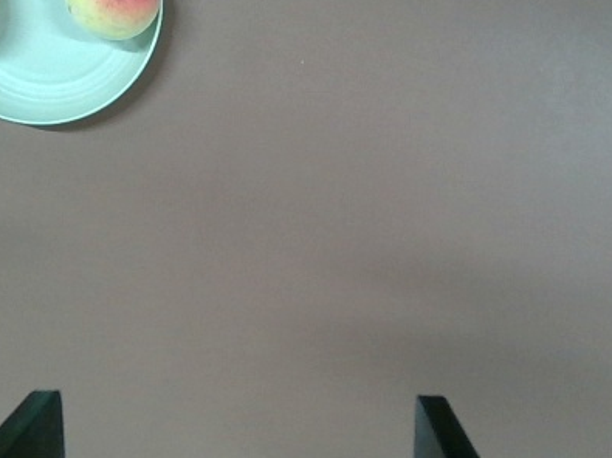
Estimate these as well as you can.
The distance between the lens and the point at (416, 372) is 0.63 metres.
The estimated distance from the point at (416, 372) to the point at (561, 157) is 0.26 metres.
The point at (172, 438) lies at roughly 0.63 metres from the camera.
